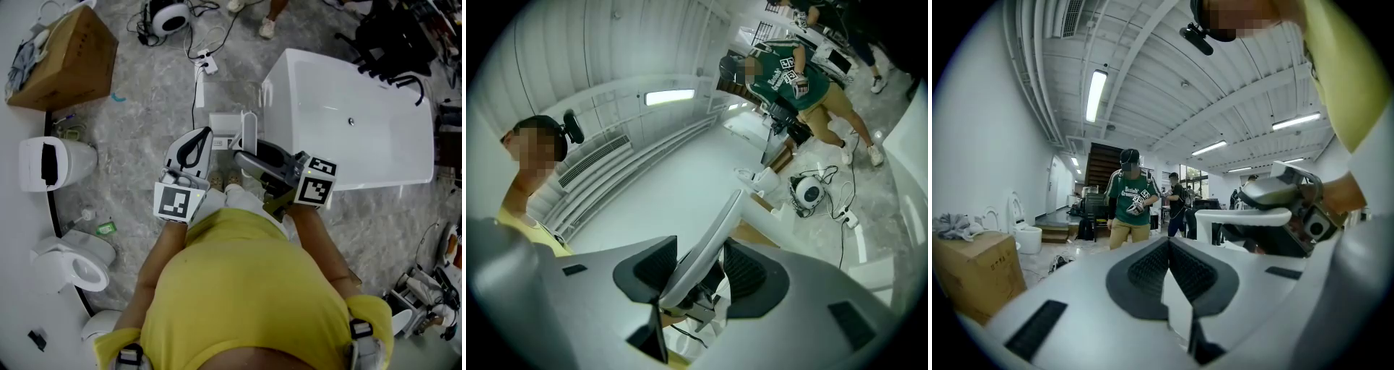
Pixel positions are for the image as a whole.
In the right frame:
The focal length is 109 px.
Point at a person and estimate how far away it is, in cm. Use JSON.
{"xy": [1128, 198], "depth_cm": 111.3}
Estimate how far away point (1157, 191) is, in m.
1.252
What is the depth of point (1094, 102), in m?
1.295
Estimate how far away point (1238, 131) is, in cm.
248.6
